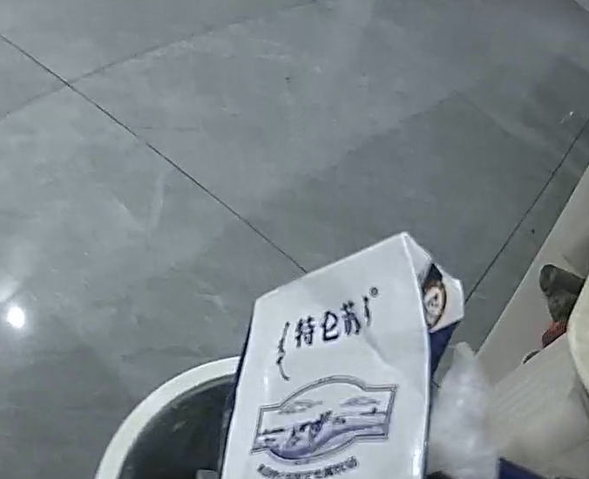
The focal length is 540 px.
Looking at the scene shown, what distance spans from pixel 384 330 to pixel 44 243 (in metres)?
0.686

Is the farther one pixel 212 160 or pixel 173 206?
pixel 212 160

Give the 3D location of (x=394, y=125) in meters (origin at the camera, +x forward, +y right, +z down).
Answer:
(1.114, 0.207, -0.249)

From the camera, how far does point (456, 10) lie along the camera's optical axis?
5.929ft

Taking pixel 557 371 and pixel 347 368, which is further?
pixel 557 371

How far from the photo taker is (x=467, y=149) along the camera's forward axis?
3.800 feet

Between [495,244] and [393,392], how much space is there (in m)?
0.948

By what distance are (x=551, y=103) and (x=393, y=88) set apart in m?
0.684

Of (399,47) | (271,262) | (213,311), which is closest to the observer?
(213,311)

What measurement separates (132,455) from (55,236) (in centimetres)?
47.5

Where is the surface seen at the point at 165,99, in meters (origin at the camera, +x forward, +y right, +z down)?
(0.956, -0.234, -0.269)

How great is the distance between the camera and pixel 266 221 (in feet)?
2.712

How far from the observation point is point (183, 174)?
2.764ft

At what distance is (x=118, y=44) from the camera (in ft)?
3.417

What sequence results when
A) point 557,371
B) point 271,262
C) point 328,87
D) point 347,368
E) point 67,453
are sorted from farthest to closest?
1. point 328,87
2. point 271,262
3. point 67,453
4. point 557,371
5. point 347,368

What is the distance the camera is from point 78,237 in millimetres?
711

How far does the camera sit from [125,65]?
3.274 ft

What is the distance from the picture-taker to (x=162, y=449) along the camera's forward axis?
364mm

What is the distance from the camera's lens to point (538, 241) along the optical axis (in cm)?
103.9

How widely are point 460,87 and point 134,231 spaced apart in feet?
3.240

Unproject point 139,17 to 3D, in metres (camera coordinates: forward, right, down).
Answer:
(1.138, -0.349, -0.535)

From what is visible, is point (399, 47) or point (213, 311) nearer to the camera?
point (213, 311)

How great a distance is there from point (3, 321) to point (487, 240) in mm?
827
